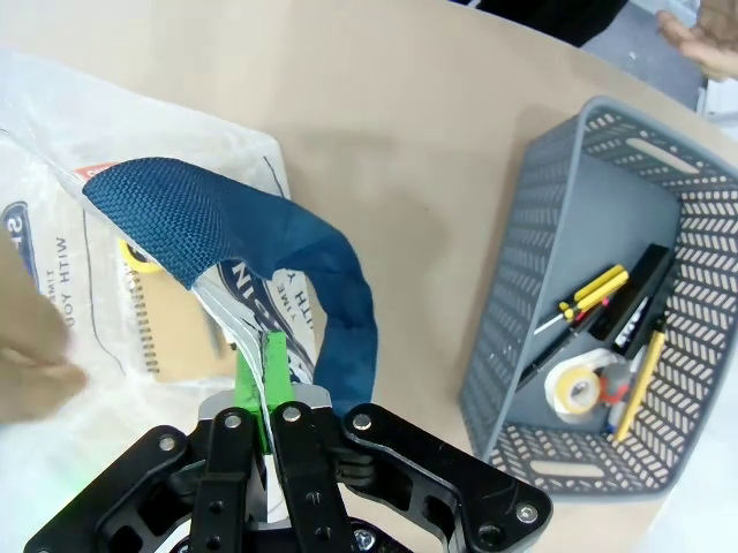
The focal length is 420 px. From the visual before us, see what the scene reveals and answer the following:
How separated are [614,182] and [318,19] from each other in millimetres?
272

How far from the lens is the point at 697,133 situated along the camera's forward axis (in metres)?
0.30

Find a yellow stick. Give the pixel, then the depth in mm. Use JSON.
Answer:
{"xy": [640, 386], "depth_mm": 320}

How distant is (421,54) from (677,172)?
0.731ft

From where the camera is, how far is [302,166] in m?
0.28

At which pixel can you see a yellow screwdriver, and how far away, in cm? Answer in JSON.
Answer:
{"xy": [588, 294], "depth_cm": 31.4}

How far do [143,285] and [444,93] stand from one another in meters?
0.25

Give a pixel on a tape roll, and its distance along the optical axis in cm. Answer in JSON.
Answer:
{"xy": [573, 388], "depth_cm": 32.6}

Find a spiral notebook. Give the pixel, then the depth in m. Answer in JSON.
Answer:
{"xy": [174, 334], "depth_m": 0.268}

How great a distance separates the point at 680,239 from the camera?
308 millimetres

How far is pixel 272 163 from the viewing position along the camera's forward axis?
26.8cm

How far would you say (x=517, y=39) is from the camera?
27.6cm

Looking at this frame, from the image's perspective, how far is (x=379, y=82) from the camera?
27.4cm

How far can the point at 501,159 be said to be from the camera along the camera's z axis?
29.3 cm

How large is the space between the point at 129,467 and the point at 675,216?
16.26 inches

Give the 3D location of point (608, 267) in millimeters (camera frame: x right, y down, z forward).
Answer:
(200, -15, 321)

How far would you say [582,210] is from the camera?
0.32 m

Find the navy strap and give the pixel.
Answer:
[266,255]

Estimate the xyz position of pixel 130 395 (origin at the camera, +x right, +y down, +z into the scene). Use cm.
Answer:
(-18.5, 8.4, 27.4)
